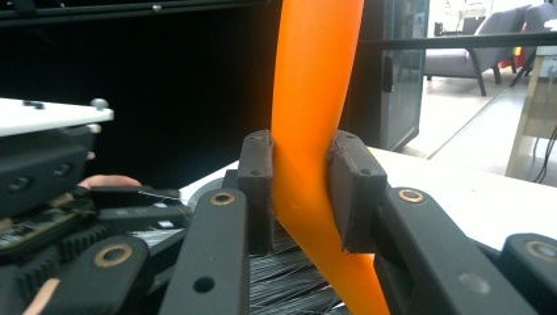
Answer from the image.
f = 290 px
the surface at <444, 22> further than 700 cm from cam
No.
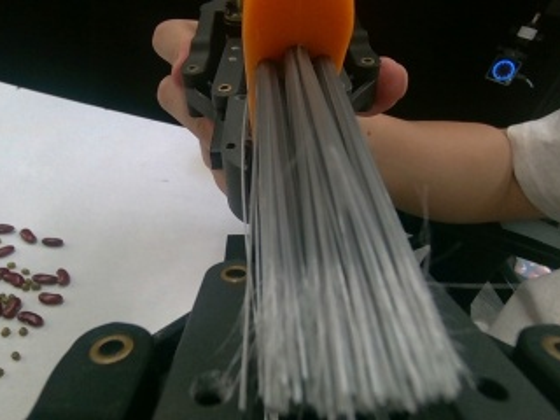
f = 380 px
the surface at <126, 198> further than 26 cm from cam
Yes.
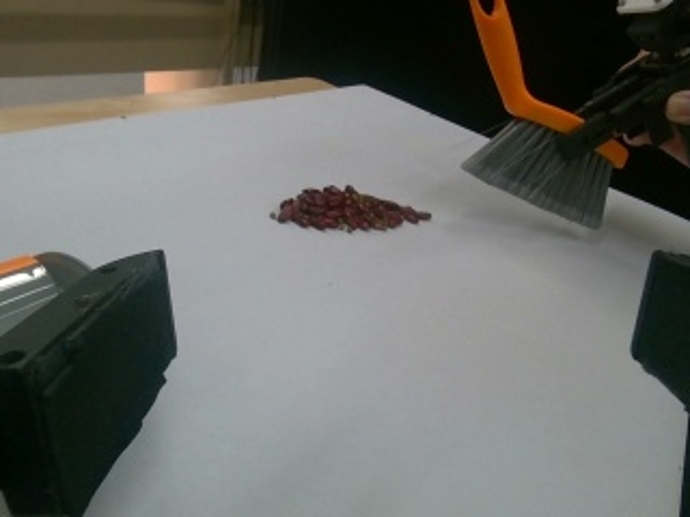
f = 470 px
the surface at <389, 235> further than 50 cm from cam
No.
